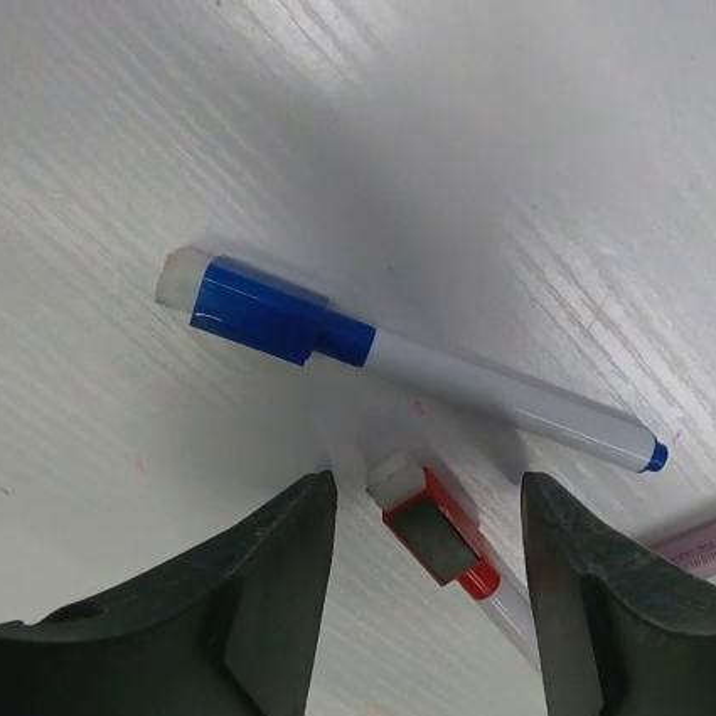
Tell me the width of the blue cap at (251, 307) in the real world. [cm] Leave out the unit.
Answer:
1.4
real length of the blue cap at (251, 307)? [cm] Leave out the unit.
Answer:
3.3
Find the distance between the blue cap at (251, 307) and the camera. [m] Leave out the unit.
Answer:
0.120
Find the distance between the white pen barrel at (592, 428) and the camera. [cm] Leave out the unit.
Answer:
14.5
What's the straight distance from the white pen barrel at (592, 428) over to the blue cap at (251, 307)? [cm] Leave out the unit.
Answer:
7.5
